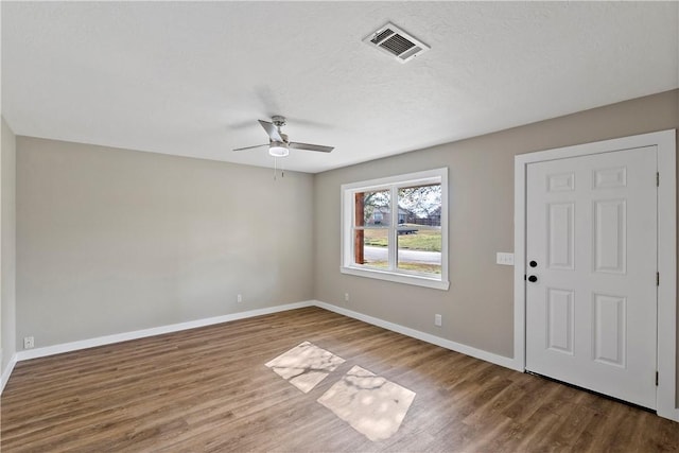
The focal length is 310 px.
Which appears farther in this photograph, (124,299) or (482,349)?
(124,299)

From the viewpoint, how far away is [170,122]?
3162mm

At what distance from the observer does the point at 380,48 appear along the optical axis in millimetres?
1838

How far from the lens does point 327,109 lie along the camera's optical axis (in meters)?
2.82

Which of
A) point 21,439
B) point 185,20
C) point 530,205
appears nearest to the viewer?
point 185,20

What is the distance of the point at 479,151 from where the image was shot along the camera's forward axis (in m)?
3.61

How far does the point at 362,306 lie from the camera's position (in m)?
5.09

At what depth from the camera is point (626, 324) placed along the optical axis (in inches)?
103

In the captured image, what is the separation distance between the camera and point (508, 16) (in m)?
1.58

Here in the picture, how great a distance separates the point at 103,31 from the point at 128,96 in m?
0.95

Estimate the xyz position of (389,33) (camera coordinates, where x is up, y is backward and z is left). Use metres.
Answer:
(1.04, -1.70, -0.27)

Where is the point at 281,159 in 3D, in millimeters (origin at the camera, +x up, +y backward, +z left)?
(1046, -4926, 905)

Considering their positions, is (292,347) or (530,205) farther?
(292,347)

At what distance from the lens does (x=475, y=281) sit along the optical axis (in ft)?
11.9

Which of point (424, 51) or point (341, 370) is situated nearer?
point (424, 51)

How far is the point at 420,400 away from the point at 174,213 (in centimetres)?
399

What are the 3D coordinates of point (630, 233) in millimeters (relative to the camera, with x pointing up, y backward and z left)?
(-61, -2590, -2396)

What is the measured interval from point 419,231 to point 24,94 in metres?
4.26

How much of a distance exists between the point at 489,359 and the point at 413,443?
1754mm

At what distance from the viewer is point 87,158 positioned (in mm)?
3953

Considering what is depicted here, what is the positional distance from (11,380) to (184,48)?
3.66 m

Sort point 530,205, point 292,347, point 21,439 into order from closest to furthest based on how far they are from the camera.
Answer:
point 21,439 → point 530,205 → point 292,347

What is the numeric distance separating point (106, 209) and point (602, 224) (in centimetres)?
548
